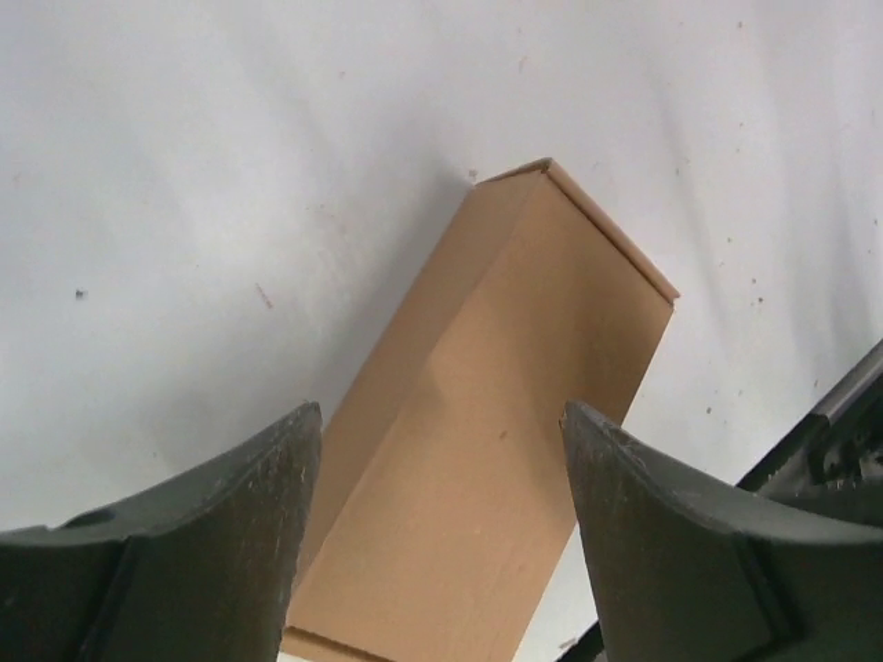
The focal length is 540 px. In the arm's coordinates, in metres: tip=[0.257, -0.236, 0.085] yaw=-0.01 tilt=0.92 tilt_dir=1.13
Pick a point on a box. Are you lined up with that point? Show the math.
Box: pixel (443, 520)
Going straight down, the gripper lands at: (388, 381)
Gap right in the picture ≈ 0.014 m
Gap up in the picture ≈ -0.047 m
Picture right, in the arm's axes = (cos(yaw), sin(yaw)) = (cos(-0.01), sin(-0.01)) = (1.000, -0.010)
Picture up, in the arm's axes = (-sin(yaw), cos(yaw)) = (0.010, 1.000)
Move = gap right × picture right + gap up × picture up = 0.014 × (1.000, -0.010) + (-0.047) × (0.010, 1.000) = (0.014, -0.047) m
New position = tip + move = (0.257, -0.236) + (0.014, -0.047) = (0.271, -0.283) m
Distance to move = √(0.014² + (-0.047)²) = 0.049 m
Lined up (within 0.02 m)? 0.049 ≥ 0.02, so no
